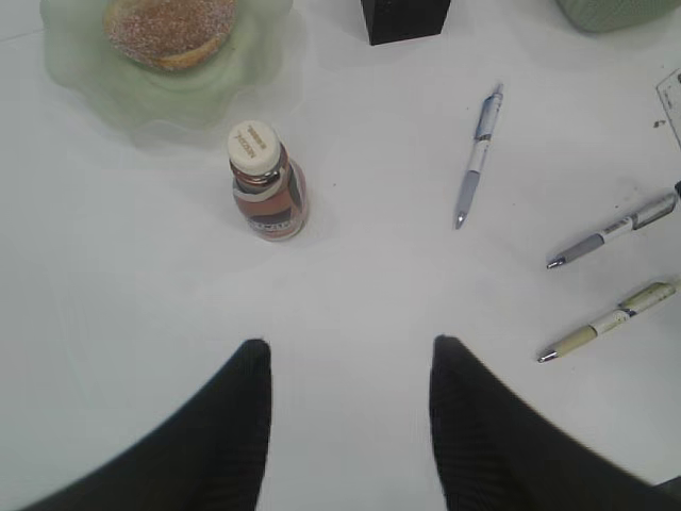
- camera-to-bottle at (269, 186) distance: 35.3 cm
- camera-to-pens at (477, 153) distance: 48.6 cm
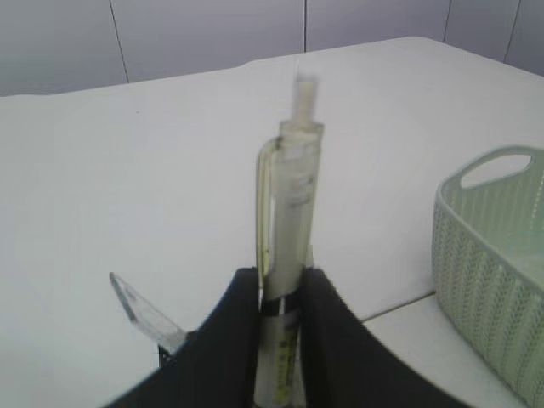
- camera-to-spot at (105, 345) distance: 28.4 cm
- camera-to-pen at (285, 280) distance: 10.7 cm
